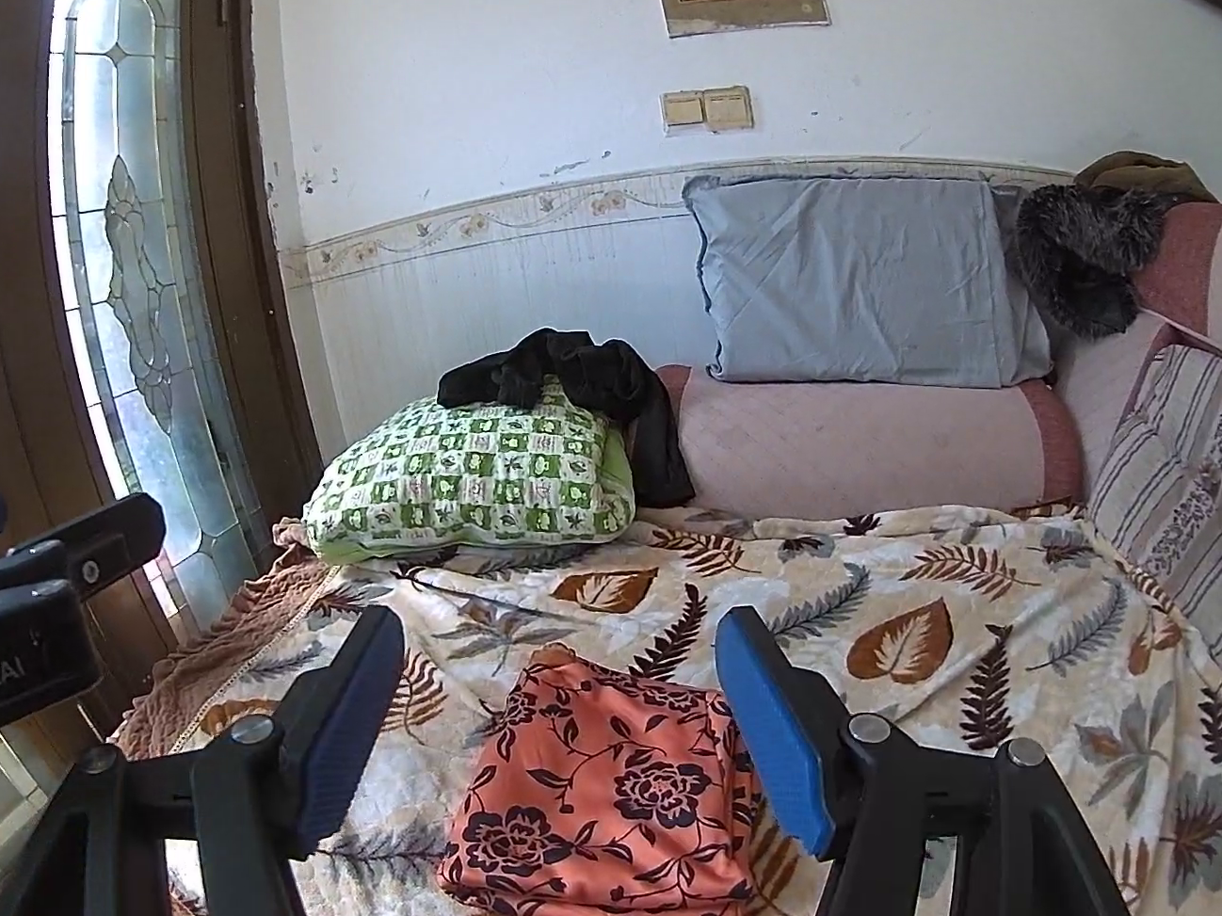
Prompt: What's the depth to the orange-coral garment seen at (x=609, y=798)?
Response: 40.3 cm

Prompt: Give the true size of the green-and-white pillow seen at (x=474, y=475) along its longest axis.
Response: 51.0 cm

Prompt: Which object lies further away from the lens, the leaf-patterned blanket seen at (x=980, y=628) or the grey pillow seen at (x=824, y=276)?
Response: The grey pillow

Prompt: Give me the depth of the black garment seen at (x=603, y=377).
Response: 93.9 cm

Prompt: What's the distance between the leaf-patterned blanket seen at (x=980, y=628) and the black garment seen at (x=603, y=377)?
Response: 68.0 cm

